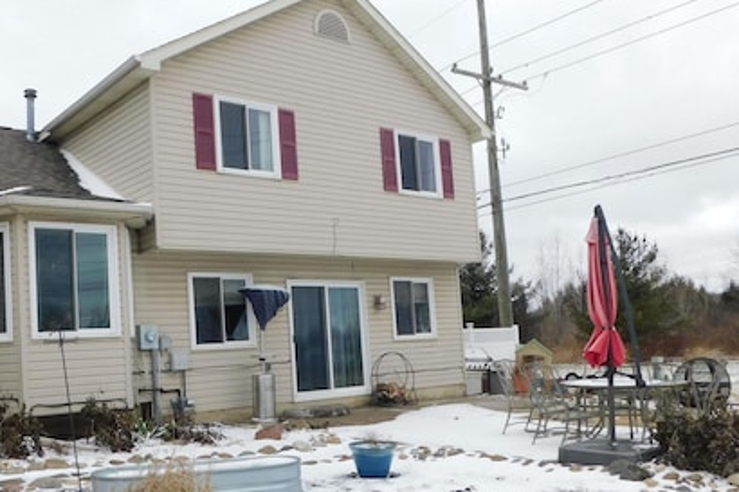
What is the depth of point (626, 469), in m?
5.891
